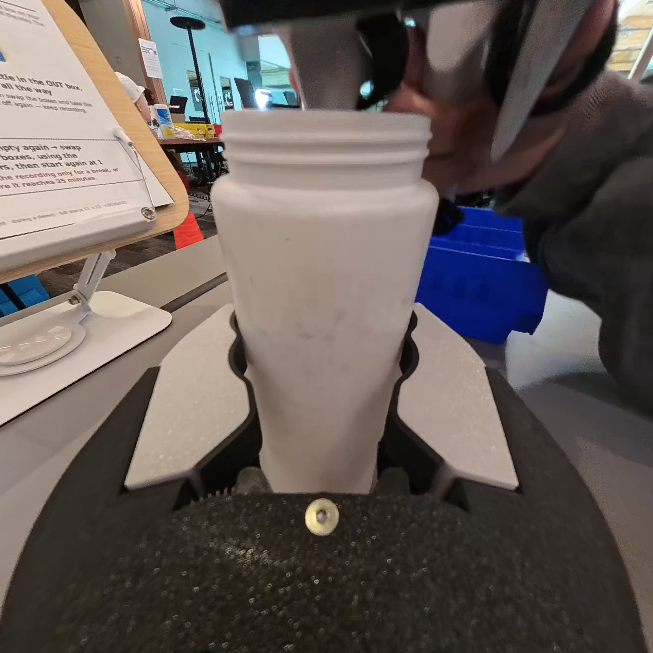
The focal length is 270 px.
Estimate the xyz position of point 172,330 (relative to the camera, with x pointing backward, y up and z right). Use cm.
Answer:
(-32.8, -0.5, -18.5)

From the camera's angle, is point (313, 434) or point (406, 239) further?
point (313, 434)

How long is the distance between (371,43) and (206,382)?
0.149m

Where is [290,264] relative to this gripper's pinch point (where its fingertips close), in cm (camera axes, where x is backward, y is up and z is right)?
(7.3, 0.6, -0.8)

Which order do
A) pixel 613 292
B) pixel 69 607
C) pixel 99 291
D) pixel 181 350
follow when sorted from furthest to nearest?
pixel 99 291
pixel 613 292
pixel 181 350
pixel 69 607

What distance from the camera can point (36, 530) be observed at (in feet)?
0.166

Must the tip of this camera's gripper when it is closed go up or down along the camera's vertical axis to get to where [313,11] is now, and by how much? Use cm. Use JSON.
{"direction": "up", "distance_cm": 6.6}

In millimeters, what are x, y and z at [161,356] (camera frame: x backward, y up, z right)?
(-291, -32, -175)

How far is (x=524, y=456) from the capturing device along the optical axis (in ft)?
0.205

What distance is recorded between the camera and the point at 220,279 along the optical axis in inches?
17.35

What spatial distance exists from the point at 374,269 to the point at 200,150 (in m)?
3.438

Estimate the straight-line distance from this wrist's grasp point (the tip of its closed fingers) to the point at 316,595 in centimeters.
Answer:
11.4

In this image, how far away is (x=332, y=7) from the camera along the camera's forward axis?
0.210 ft

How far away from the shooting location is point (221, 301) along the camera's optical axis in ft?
1.260

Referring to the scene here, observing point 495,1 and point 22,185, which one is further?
point 22,185

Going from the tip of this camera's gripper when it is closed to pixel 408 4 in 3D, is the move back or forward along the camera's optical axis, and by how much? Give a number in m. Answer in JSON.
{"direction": "back", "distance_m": 0.075}

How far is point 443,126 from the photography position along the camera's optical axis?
12.9cm

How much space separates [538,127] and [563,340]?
277mm

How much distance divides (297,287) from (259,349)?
1.27 inches

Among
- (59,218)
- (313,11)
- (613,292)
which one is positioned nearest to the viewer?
(313,11)

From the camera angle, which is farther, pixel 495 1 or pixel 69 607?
pixel 495 1

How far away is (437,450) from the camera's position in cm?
6.4

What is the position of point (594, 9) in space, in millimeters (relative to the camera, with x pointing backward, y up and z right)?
(-93, 107, 90)

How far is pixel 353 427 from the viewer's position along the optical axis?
111mm

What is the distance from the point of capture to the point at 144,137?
11.38 inches

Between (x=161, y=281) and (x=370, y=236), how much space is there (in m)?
0.456

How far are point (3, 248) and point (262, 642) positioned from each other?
10.21 inches
